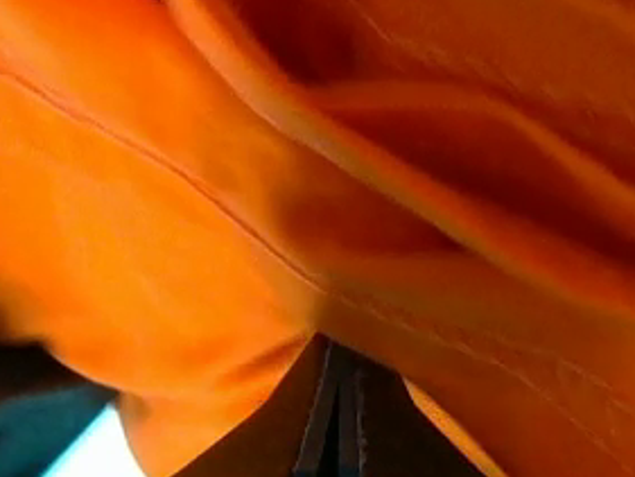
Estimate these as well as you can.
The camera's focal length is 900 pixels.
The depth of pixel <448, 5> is 2.9 in.
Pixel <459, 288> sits 3.9 in from the camera.
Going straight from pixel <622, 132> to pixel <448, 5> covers 0.8 in.
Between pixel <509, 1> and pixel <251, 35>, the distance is 0.9 in.
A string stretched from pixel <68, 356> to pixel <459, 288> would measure 4.4 in.
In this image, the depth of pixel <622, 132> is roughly 3.1 in.
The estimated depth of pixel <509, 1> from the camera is 2.8 in.
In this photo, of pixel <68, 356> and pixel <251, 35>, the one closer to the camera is pixel <251, 35>.
